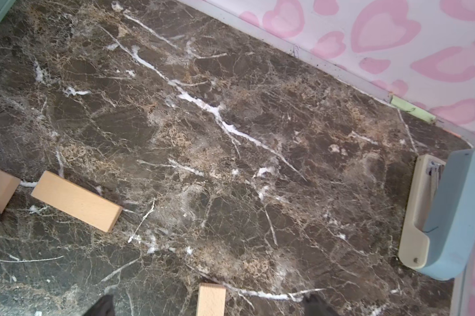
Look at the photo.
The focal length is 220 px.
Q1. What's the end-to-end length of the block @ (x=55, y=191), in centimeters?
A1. Probably 9.2 centimeters.

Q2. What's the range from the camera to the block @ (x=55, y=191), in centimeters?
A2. 24.1 centimeters from the camera.

